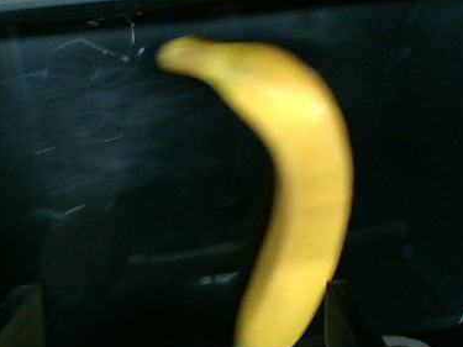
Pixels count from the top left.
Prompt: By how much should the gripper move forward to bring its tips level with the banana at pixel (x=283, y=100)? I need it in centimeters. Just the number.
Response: 7.2

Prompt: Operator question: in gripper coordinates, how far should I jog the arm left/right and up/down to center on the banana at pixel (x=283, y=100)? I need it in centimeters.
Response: right: 4.2, up: 6.2

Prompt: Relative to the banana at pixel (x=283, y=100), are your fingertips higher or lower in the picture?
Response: lower

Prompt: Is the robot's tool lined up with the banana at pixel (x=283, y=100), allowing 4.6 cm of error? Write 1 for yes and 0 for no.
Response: 0

